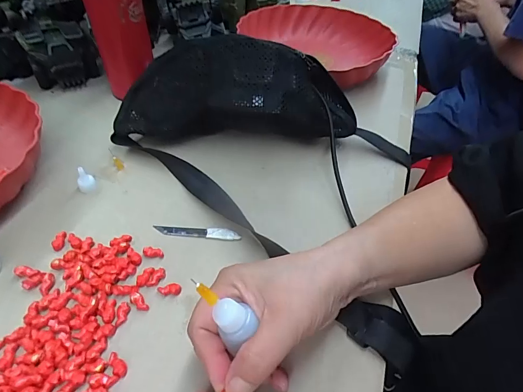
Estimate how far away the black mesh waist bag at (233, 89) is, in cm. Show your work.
Opposite edges: (114, 120), (355, 114)
Actual size across the line of sight ~ 26.6 cm
Size in the image = sqrt((355 - 114)**2 + (120 - 114)**2) = 241 px
Focal length ~ 350 px
Distance = focal length * actual size / size in the image = 350 * 26.6 / 241 = 38.6 cm
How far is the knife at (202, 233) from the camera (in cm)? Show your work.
Opposite edges: (154, 228), (240, 236)
Actual size across the line of sight ~ 8.1 cm
Size in the image = sqrt((240 - 154)**2 + (236 - 228)**2) = 86 px
Distance = focal length * actual size / size in the image = 350 * 8.1 / 86 = 33.0 cm
